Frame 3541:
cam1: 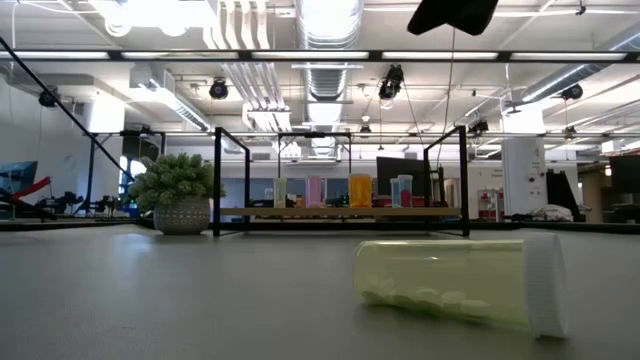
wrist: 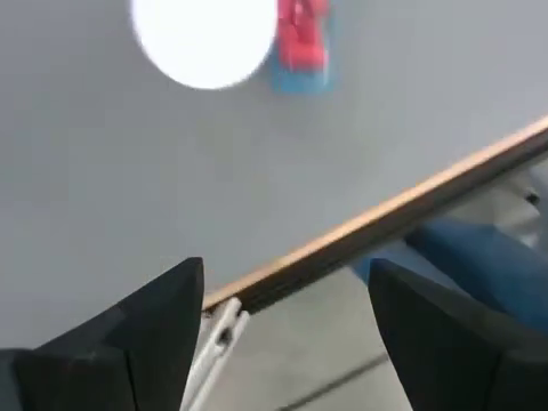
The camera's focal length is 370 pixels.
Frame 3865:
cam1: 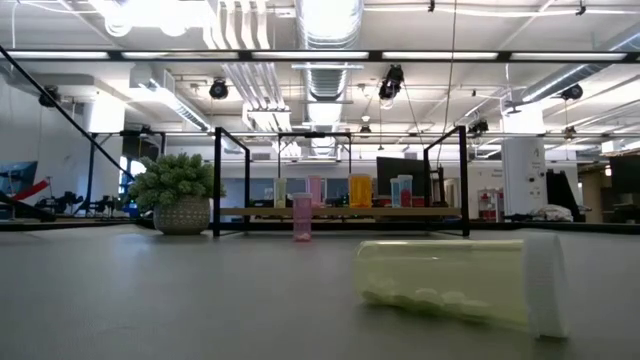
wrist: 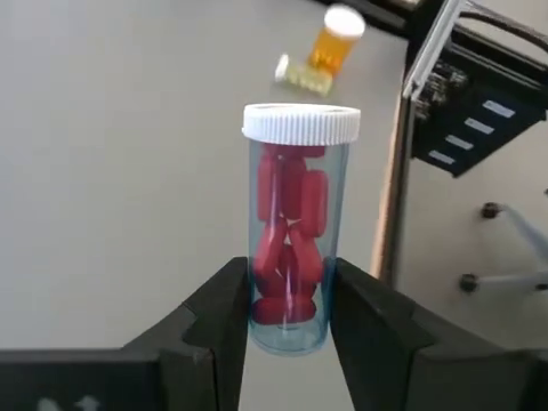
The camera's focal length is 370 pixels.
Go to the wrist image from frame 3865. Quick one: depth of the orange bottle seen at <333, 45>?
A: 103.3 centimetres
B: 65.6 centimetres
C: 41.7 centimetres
C
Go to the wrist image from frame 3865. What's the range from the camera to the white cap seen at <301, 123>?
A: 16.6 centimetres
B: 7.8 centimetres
B
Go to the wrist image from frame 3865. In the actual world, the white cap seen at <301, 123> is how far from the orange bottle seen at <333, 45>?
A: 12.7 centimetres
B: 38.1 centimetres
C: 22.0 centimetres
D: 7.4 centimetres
B
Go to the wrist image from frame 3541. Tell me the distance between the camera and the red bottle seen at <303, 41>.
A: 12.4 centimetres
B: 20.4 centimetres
A
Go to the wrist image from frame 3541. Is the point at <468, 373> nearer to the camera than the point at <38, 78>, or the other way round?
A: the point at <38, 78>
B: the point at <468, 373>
B
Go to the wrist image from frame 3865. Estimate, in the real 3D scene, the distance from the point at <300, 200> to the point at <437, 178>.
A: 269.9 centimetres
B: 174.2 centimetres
B
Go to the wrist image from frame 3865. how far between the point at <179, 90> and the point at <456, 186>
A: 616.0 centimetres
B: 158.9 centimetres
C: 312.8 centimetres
B
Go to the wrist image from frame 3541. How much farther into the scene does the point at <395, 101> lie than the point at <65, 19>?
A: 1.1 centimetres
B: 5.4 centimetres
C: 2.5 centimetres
B
